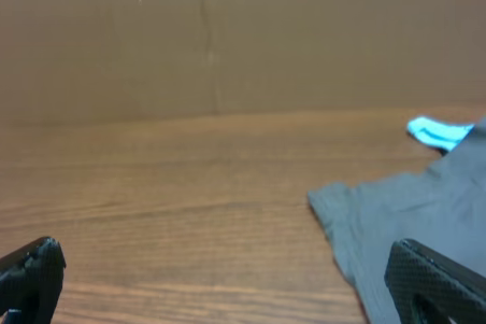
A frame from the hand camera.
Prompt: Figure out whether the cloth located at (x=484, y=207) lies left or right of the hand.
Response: Right

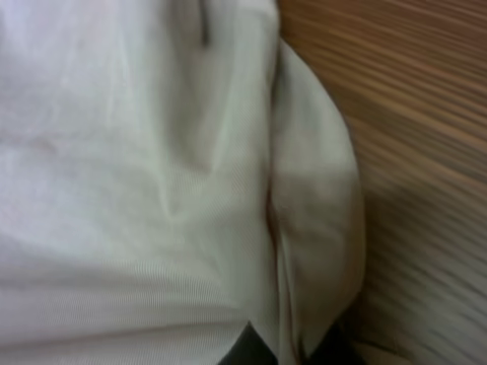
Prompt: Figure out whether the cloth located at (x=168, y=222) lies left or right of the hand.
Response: Left

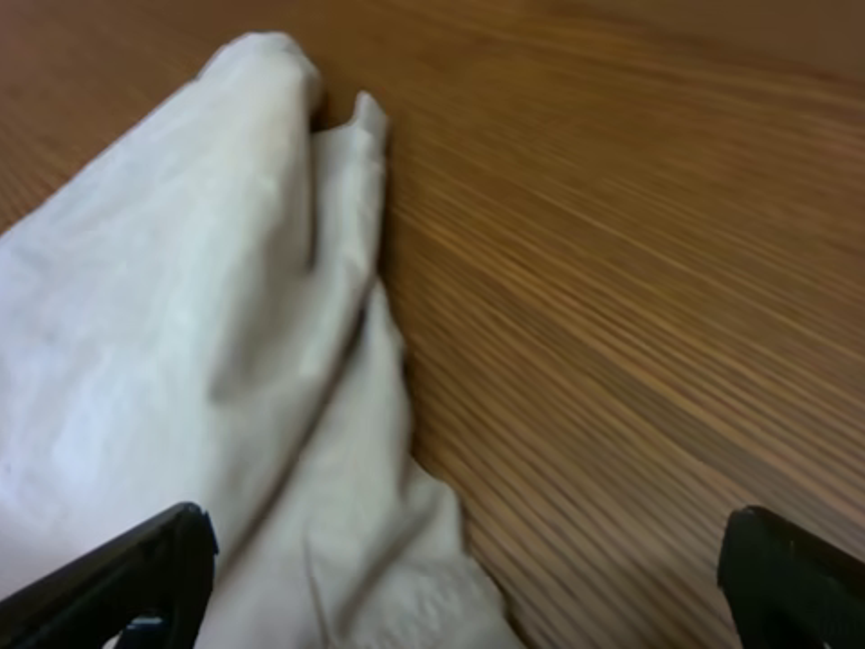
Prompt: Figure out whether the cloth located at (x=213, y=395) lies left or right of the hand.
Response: Left

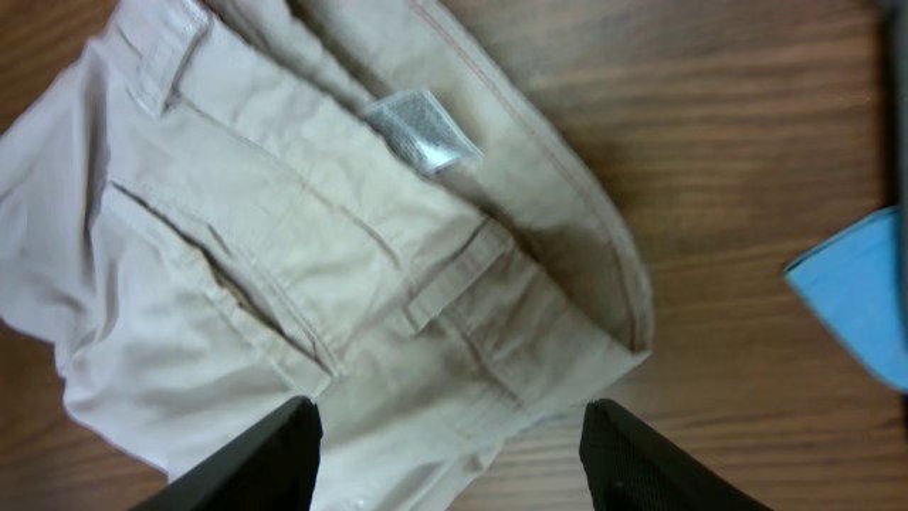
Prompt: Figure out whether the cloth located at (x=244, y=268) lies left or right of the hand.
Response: Left

